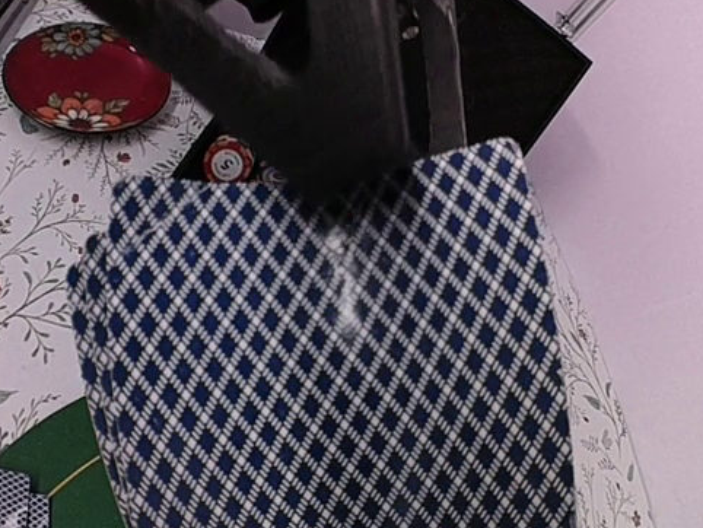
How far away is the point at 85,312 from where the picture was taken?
0.186 feet

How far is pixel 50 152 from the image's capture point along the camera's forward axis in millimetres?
337

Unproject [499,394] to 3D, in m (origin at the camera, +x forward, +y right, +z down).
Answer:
(0.060, 0.019, 0.017)

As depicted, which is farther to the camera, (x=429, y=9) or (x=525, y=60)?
(x=525, y=60)

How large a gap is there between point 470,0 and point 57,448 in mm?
503

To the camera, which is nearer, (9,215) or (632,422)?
(9,215)

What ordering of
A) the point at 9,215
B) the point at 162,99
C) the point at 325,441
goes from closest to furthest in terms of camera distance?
1. the point at 325,441
2. the point at 9,215
3. the point at 162,99

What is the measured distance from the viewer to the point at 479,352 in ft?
0.20

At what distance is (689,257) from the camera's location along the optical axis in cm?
48.1

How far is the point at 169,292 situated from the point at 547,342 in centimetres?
4.9

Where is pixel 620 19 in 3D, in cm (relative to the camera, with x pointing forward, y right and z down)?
(58.6, 38.8, -35.6)

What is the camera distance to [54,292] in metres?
0.29

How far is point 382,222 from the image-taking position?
2.65 inches

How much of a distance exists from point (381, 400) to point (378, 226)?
0.02 metres

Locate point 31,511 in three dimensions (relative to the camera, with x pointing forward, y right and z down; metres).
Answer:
(0.208, -0.175, 0.134)

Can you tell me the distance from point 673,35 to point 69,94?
0.70 meters

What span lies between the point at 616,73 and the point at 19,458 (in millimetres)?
768

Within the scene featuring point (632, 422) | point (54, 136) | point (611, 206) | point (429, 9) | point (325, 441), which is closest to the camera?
point (325, 441)

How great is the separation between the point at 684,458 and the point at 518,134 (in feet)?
1.35

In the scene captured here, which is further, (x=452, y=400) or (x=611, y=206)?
(x=611, y=206)

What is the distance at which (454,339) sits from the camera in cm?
6.2

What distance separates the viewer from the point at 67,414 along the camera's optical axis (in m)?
0.25

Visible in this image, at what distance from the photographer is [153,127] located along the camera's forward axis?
407 mm
